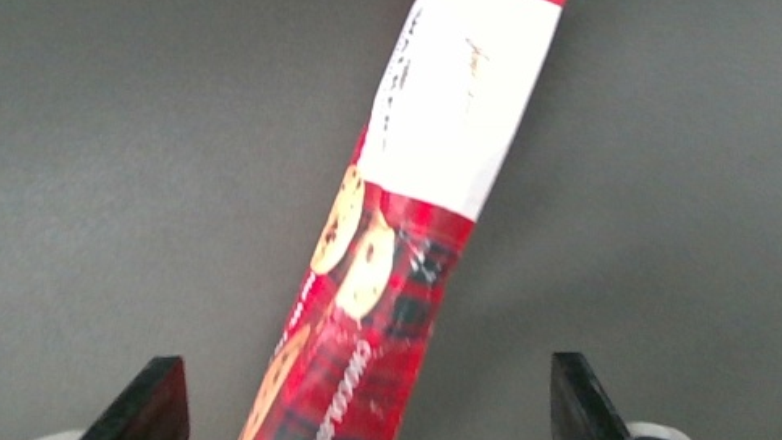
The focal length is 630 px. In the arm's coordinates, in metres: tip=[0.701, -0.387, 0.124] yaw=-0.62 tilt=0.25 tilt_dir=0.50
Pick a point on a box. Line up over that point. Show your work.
Box: at (406, 245)
Spot straight below the gripper: (359, 328)
Gap right in the picture ≈ 0.015 m
Gap up in the picture ≈ 0.025 m
Picture right, in the arm's axes = (cos(yaw), sin(yaw)) = (cos(-0.62), sin(-0.62)) = (0.814, -0.581)
Picture up, in the arm's axes = (-sin(yaw), cos(yaw)) = (0.581, 0.814)
Move = gap right × picture right + gap up × picture up = 0.015 × (0.814, -0.581) + 0.025 × (0.581, 0.814) = (0.027, 0.012) m
Target = tip + move = (0.701, -0.387) + (0.027, 0.012) = (0.728, -0.375) m
Distance to move = √(0.027² + 0.012²) = 0.030 m
Lined up already (within 0.02 m)? 0.030 ≥ 0.02, so no
